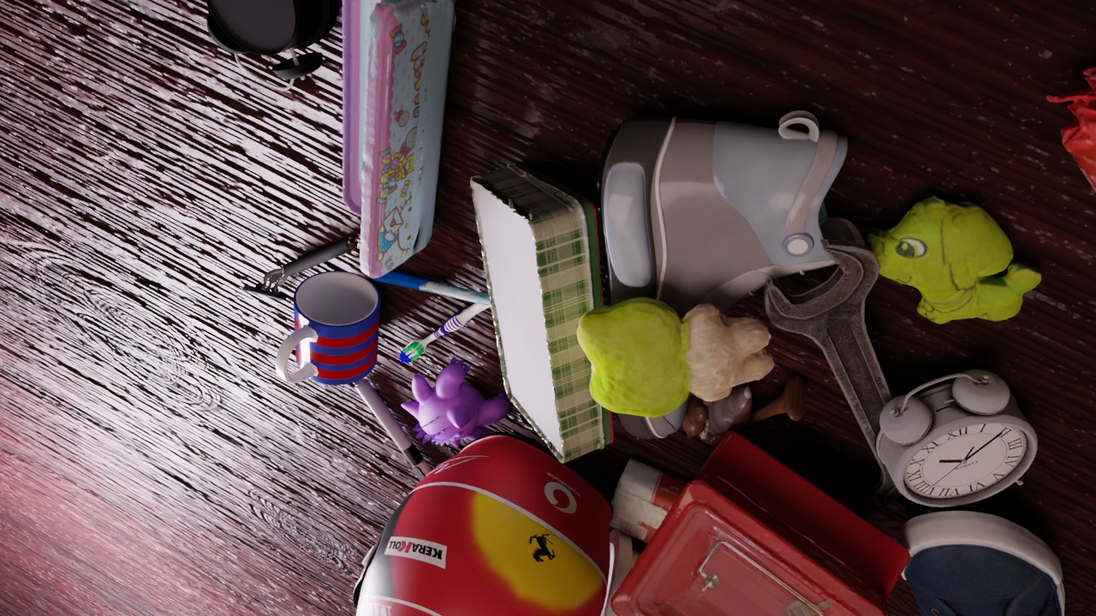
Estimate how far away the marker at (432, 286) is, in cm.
66.8
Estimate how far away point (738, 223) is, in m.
0.483
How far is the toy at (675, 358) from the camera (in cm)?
48.9
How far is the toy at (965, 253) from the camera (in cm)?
47.5
